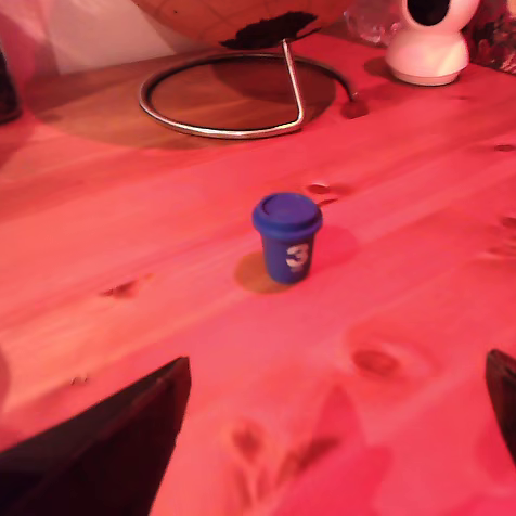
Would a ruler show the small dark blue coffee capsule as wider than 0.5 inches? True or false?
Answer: True
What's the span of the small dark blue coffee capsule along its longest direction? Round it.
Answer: The actual length of the small dark blue coffee capsule is close to 2 inches.
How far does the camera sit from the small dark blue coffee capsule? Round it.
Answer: The camera sees the small dark blue coffee capsule at a depth of 9 inches.
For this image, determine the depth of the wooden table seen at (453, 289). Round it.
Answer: The depth of the wooden table is 10 inches.
